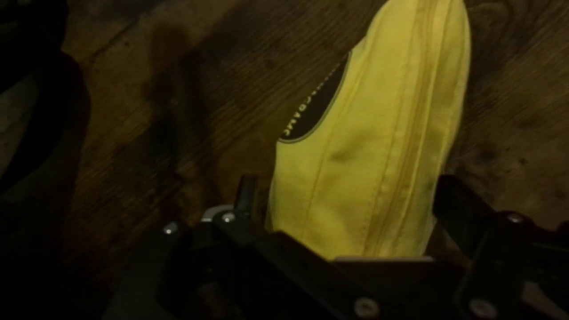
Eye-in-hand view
Query: I need the length of the dark label located at (311, 112).
Result: ~4.3 centimeters
Query: Need depth of the dark label located at (311, 112) from the camera.
Result: ~15.1 centimeters
